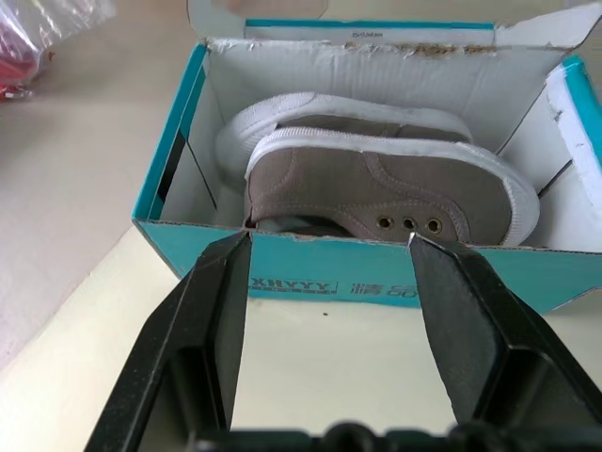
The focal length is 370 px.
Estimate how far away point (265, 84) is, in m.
0.229
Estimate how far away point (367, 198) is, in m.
0.179
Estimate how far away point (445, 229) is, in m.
0.178
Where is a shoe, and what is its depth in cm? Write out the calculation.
Pixel: (386, 188)
Edge pixels: (245, 175), (538, 202)
Size in pixels = sqrt((538 - 245)**2 + (202 - 175)**2) = 294 px
Actual size ~ 15.2 cm
Depth = focal length * actual size / size in pixels = 370 * 15.2 / 294 = 19.1 cm
